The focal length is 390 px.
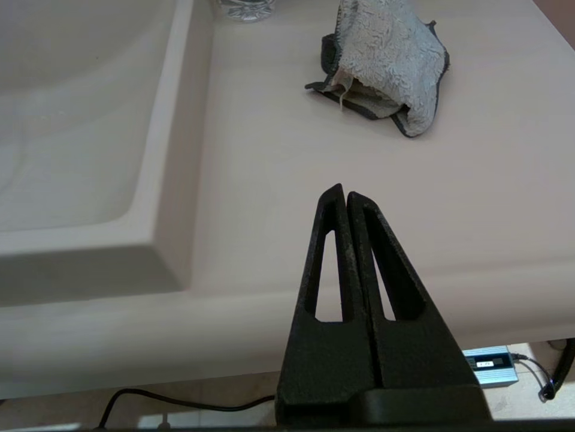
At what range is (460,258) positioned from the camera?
24.5 centimetres

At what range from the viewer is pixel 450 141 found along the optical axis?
30.2 cm

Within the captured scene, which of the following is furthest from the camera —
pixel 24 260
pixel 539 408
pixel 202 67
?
pixel 539 408

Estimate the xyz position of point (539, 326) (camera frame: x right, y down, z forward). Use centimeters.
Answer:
(17.2, 7.6, 24.5)

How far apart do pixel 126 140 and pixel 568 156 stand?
1.227 feet

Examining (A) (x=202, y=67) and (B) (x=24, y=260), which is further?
(A) (x=202, y=67)

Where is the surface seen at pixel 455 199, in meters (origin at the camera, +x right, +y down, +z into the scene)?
(0.123, -0.012, 0.271)

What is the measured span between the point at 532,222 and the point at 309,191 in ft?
0.527

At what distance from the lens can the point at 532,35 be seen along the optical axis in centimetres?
38.3

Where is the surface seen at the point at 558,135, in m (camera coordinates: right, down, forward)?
(0.227, -0.067, 0.301)

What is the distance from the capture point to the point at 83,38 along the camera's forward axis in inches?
16.25

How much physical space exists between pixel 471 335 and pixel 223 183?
0.203 metres

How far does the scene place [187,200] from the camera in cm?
26.0

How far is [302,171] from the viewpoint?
0.956ft

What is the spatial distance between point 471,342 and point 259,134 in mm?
222

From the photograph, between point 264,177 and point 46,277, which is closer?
point 46,277

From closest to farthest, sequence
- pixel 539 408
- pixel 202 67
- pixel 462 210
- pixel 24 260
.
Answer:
1. pixel 24 260
2. pixel 462 210
3. pixel 202 67
4. pixel 539 408

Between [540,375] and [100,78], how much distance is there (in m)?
1.159

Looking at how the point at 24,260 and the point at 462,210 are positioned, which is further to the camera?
the point at 462,210

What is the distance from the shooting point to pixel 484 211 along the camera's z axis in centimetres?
26.4

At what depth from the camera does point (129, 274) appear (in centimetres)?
22.5

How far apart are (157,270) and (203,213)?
0.064 meters

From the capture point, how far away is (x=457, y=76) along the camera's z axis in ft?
1.142
